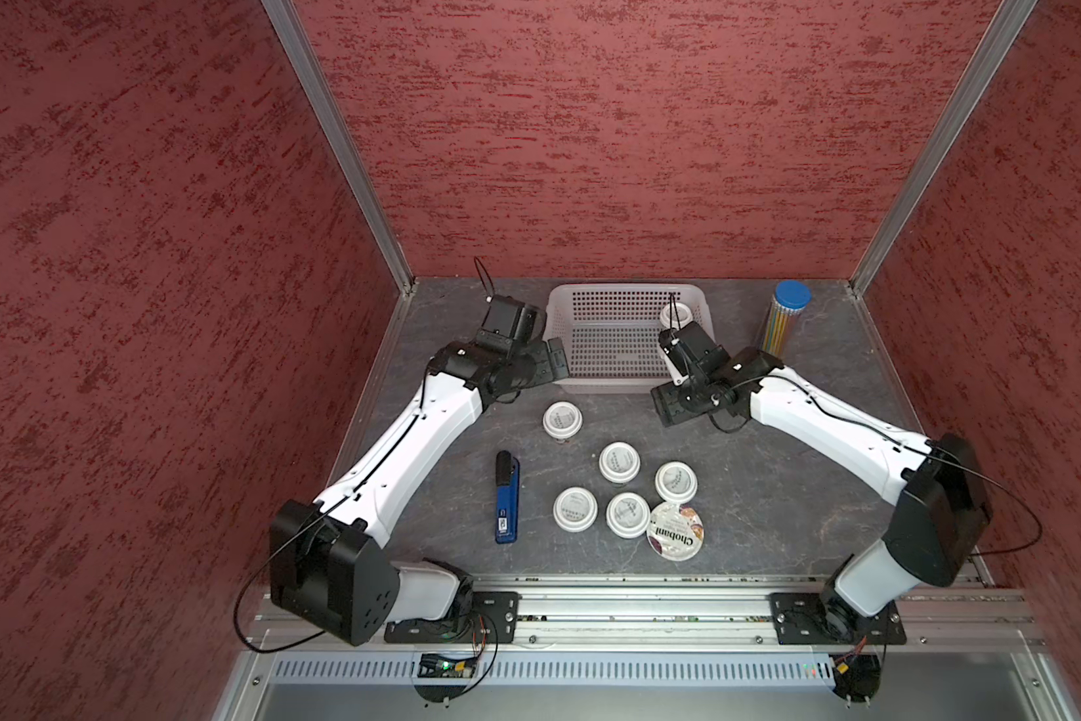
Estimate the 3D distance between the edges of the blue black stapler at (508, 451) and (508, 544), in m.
0.157
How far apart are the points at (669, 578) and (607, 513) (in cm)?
16.3
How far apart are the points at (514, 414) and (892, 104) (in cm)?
96.5
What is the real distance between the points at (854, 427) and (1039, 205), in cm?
58.0
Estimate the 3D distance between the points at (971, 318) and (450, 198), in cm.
109.3
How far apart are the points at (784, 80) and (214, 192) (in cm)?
93.7
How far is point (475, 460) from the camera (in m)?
0.927
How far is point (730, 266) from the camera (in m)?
1.239
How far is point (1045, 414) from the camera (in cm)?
74.1
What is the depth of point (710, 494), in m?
0.890
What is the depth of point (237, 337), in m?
0.714
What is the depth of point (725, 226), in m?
1.139
